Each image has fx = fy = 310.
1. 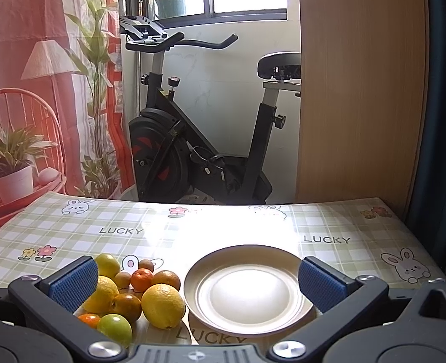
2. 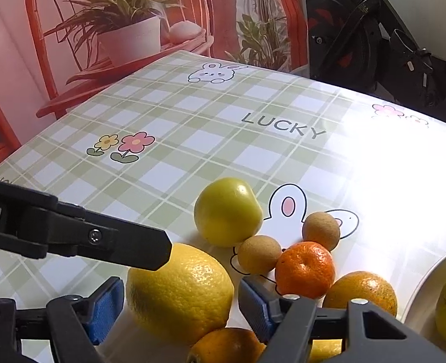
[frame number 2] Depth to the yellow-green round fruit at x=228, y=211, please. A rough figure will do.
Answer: 200 millimetres.
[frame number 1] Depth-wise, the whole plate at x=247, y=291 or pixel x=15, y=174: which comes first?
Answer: The whole plate at x=247, y=291.
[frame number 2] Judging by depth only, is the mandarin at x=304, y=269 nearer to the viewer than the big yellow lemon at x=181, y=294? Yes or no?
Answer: No.
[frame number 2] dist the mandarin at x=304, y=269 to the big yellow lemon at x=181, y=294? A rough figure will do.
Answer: 74 millimetres.
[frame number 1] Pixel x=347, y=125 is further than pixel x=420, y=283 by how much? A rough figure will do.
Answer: 288 millimetres.
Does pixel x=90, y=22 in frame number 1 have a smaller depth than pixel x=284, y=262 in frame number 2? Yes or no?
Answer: No.
